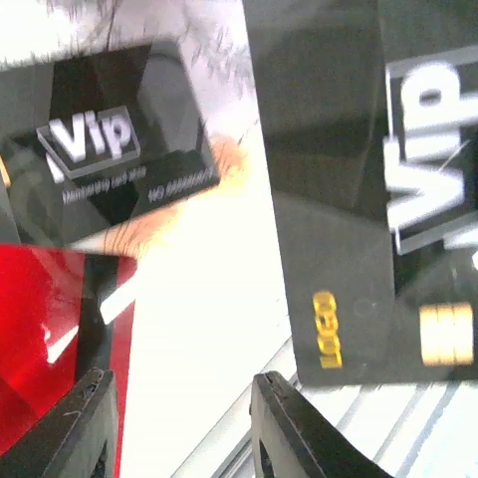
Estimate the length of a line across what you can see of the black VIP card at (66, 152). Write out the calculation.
Physical size ~ 5.3 cm
Edge pixels: (49, 63), (84, 237)
Size in pixels = sqrt((84 - 49)**2 + (237 - 63)**2) = 177 px
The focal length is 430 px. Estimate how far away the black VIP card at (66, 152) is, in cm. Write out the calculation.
Distance from the camera = focal length * physical size / size in pixels = 430 * 5.3 / 177 = 12.9 cm
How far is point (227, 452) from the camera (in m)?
0.16
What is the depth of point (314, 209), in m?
0.07
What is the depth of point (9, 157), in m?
0.12
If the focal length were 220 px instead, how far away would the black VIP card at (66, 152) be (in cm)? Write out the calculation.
Distance from the camera = focal length * physical size / size in pixels = 220 * 5.3 / 177 = 6.6 cm
